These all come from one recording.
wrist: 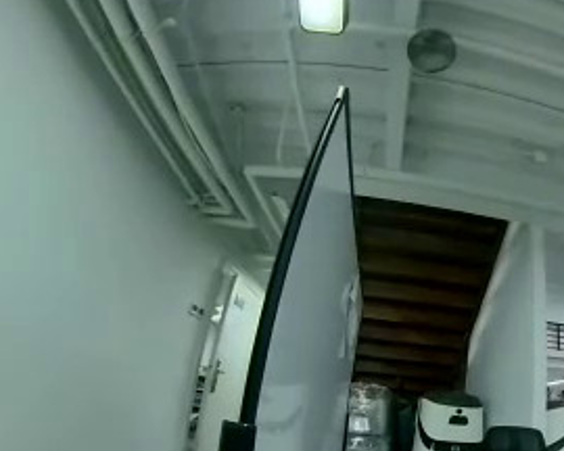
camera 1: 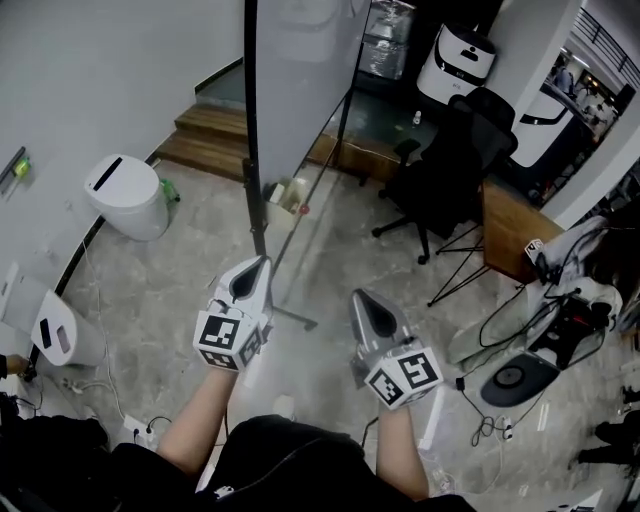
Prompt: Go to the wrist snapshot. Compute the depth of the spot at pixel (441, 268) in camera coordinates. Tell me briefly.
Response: About 8.2 ft.

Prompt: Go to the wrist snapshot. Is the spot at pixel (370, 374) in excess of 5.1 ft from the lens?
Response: Yes.

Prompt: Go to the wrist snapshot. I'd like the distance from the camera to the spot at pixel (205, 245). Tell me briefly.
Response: About 10.4 ft from the camera.

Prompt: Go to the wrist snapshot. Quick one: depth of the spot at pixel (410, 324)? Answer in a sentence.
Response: The camera is 9.4 ft from the spot at pixel (410, 324).

